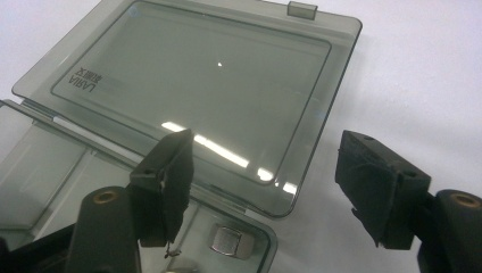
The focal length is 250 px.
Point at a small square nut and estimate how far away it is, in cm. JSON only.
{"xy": [231, 241], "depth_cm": 11.6}
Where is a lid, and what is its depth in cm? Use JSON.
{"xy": [165, 65], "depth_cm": 19.4}
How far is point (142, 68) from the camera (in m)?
0.195
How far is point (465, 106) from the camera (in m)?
0.142
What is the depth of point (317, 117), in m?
0.156
